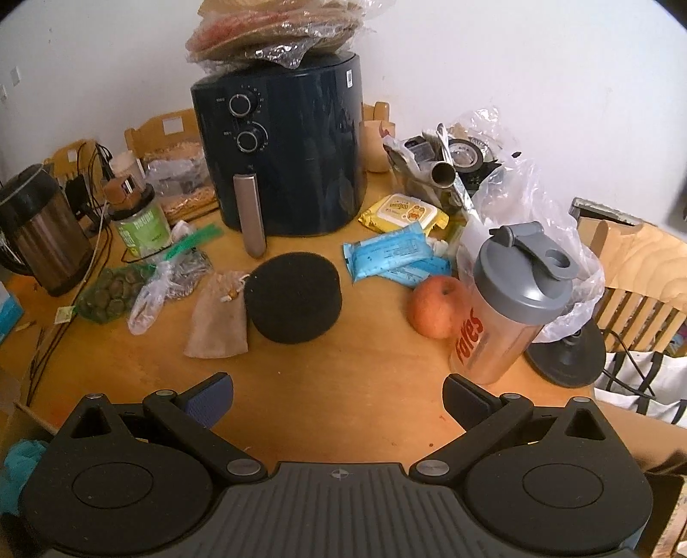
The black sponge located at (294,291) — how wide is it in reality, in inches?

approx. 4.6 in

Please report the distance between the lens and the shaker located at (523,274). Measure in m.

approx. 0.210 m

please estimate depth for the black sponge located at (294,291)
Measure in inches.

approx. 15.2 in

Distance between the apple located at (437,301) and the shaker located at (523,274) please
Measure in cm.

approx. 14.2 cm

